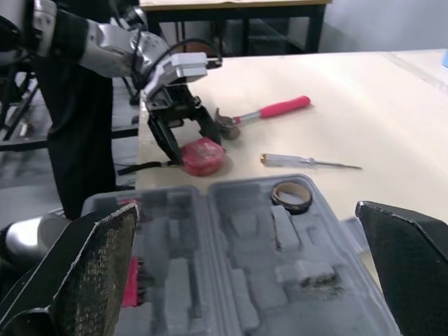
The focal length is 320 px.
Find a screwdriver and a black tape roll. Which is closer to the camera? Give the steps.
Screwdriver: at (269, 160), depth ≈ 40.9 cm
Black tape roll: at (291, 188), depth ≈ 35.1 cm
Depths: 35.1 < 40.9
Answer: black tape roll
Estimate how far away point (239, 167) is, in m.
0.409
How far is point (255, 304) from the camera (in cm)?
25.6
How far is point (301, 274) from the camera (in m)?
0.273
